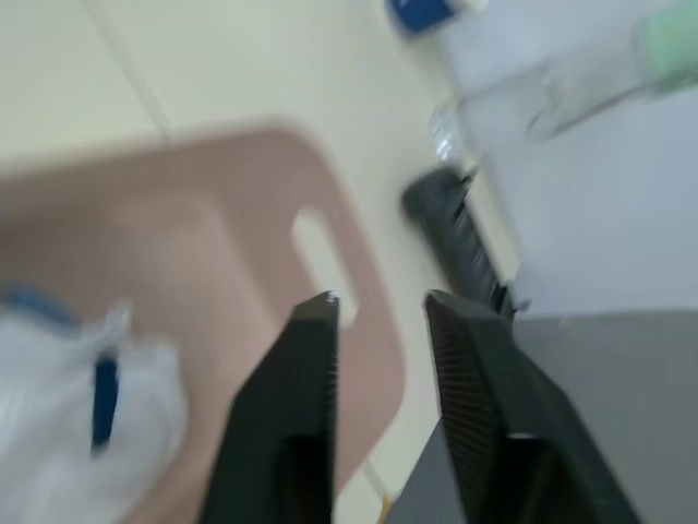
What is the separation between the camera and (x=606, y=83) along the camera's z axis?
0.39 metres

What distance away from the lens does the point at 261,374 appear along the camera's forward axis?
0.219 ft

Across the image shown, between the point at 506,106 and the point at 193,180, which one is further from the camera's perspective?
the point at 506,106

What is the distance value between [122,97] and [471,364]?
0.26 metres

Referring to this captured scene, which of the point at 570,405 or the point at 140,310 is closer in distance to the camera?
the point at 570,405

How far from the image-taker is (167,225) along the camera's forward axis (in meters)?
0.24

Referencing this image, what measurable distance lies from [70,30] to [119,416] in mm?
204

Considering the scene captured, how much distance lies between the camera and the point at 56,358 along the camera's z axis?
159 mm

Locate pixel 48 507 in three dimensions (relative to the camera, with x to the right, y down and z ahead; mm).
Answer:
(-115, 96, 166)

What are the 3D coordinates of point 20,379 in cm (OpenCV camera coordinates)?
(-11.5, 4.2, 15.0)

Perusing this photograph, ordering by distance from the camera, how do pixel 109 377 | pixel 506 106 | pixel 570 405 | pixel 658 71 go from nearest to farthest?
pixel 570 405 < pixel 109 377 < pixel 658 71 < pixel 506 106

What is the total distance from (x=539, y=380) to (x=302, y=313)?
4.1 centimetres

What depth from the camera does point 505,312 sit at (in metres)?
0.53

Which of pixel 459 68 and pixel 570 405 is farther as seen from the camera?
pixel 459 68

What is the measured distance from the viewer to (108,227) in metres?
0.22

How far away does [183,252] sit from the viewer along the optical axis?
0.25m

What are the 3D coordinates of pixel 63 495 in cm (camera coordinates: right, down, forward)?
(-11.2, 9.3, 16.9)

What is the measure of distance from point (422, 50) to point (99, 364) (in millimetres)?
511

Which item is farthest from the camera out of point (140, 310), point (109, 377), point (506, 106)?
point (506, 106)

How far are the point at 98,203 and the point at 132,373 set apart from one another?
94 mm

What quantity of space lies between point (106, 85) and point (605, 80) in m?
0.41

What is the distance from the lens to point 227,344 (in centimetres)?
26.4

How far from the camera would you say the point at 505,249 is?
65.1 cm
